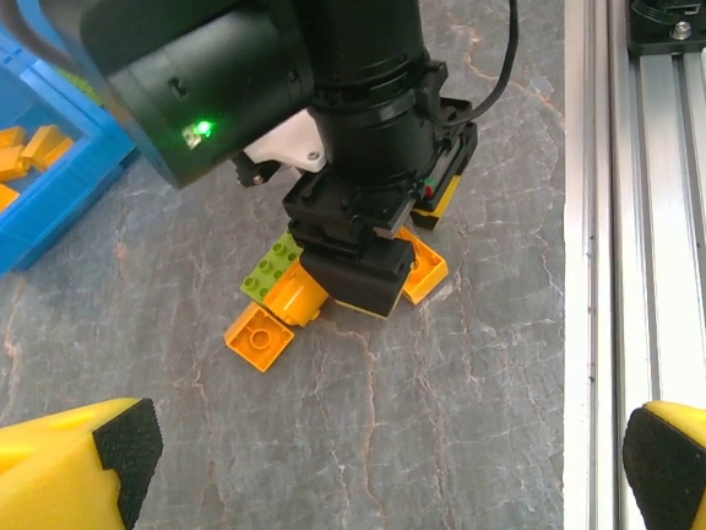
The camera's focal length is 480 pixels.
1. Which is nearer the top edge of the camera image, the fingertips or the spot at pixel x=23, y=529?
The fingertips.
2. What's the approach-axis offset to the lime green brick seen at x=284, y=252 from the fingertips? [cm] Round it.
25 centimeters.
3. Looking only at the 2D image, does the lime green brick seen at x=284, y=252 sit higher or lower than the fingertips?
Higher.
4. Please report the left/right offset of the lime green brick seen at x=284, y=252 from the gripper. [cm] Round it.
Left by 8 centimeters.
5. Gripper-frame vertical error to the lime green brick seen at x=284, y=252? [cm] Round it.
Down by 9 centimeters.
